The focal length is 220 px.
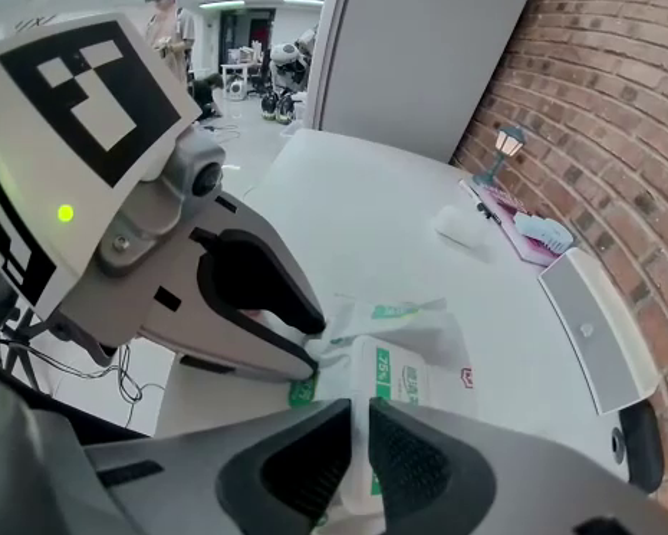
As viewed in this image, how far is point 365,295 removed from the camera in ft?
0.681

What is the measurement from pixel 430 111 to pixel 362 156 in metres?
0.390

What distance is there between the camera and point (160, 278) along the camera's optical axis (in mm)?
80

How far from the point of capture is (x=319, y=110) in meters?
0.628

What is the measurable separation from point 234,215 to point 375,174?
13.36 inches

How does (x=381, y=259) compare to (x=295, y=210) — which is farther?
(x=295, y=210)

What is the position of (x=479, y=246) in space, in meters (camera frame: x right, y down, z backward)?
(0.229, -0.038, -0.302)

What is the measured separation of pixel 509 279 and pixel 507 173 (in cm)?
45.6

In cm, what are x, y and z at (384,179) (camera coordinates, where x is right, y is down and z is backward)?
(9.2, -16.9, -39.4)

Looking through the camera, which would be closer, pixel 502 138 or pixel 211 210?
pixel 211 210

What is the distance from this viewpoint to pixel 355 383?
0.120 m

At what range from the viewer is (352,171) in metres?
0.391

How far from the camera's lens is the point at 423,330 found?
136 millimetres

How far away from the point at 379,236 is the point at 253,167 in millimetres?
2027

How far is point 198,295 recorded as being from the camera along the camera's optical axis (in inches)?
3.55

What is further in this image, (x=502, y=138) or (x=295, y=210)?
(x=502, y=138)

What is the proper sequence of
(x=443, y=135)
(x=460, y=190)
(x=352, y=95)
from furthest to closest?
(x=443, y=135) > (x=352, y=95) > (x=460, y=190)

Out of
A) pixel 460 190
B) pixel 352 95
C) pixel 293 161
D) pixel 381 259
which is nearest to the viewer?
pixel 381 259

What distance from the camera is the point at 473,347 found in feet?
0.594

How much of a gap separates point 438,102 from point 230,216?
2.567 ft

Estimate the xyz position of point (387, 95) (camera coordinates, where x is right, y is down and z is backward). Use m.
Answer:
(0.149, -0.539, -0.582)

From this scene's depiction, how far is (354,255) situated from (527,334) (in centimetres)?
24.0

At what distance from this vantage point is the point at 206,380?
138 mm
